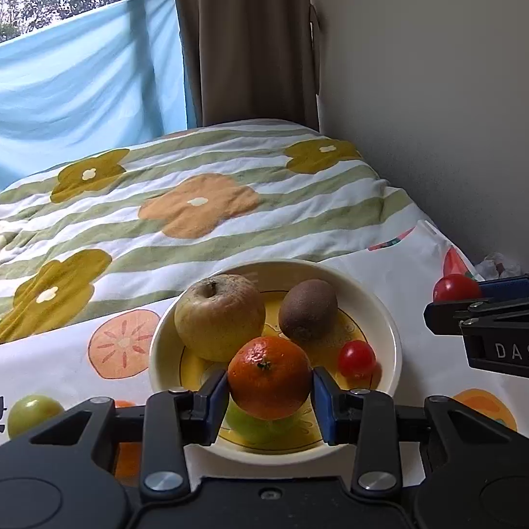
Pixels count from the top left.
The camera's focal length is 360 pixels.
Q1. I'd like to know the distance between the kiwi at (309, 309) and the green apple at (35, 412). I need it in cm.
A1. 23.4 centimeters

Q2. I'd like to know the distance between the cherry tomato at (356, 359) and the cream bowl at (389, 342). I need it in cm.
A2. 3.3 centimeters

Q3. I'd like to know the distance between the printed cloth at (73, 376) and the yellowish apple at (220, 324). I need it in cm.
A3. 16.2 centimeters

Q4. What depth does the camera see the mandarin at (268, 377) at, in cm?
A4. 13.3 centimeters

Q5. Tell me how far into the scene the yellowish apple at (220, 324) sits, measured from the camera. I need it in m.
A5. 0.262 meters

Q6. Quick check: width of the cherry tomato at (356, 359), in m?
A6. 0.030 meters

